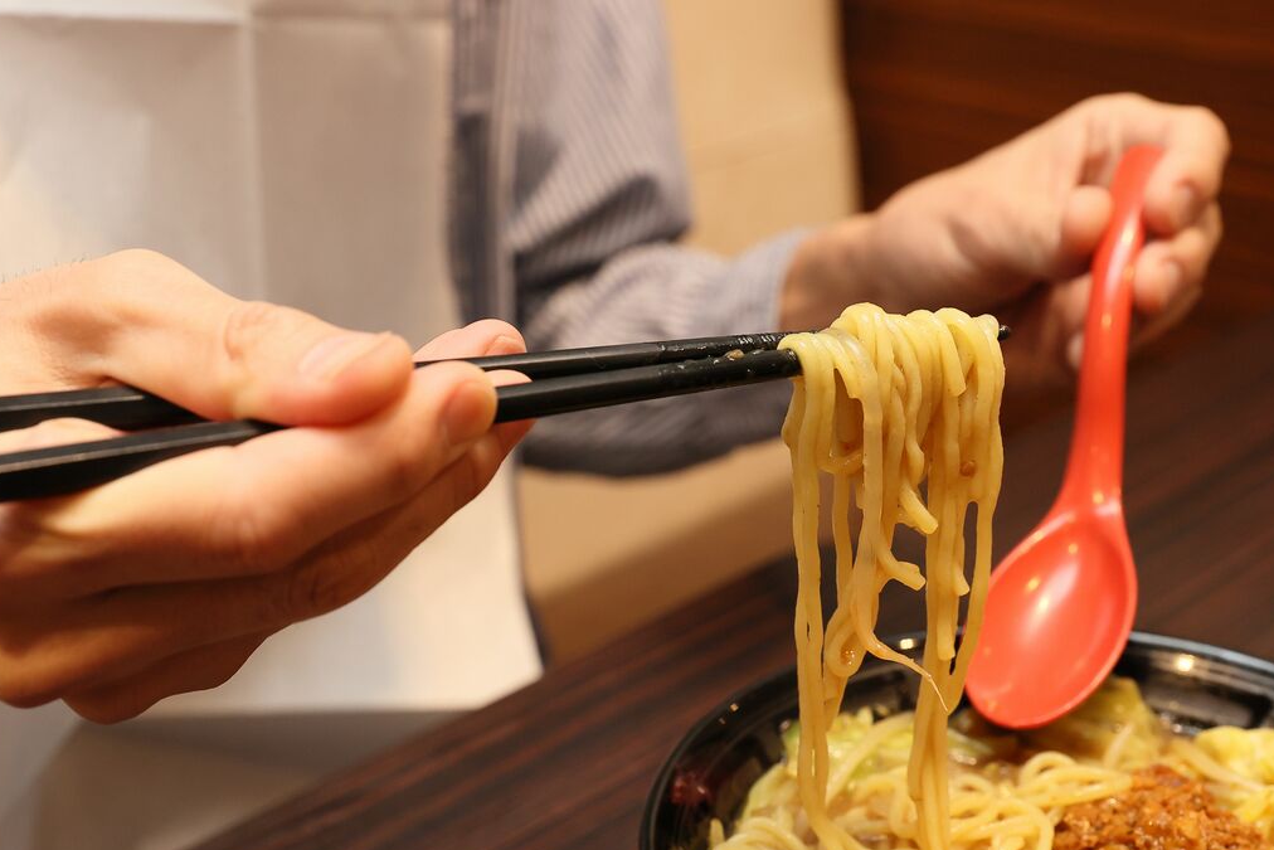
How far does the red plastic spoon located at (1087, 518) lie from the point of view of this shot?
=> 590 mm
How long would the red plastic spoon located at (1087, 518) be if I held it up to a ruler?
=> 159 mm
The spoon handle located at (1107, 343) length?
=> 100 mm
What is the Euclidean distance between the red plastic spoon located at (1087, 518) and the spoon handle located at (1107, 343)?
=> 55 mm
